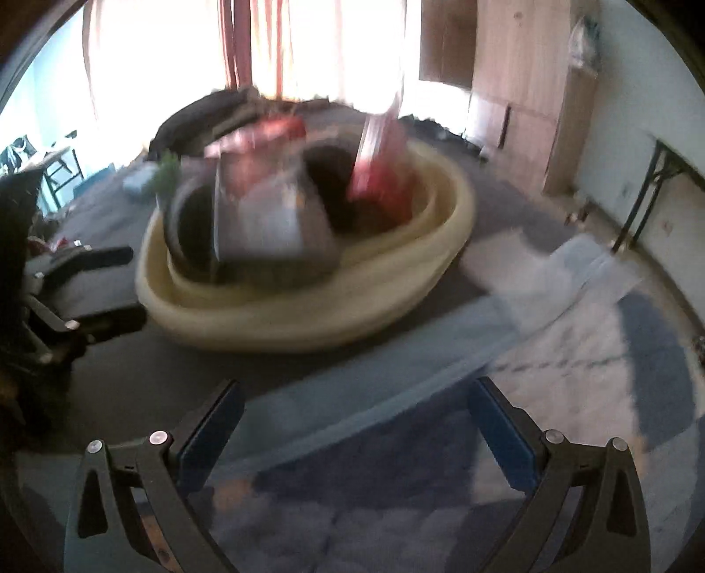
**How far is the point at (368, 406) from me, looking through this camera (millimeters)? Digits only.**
142

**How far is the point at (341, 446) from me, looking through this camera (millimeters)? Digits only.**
129

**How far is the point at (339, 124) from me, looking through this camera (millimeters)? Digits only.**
423

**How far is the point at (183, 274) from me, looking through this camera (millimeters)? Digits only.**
153

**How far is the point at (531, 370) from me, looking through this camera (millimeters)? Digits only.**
138

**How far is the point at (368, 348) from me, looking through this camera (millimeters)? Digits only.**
164

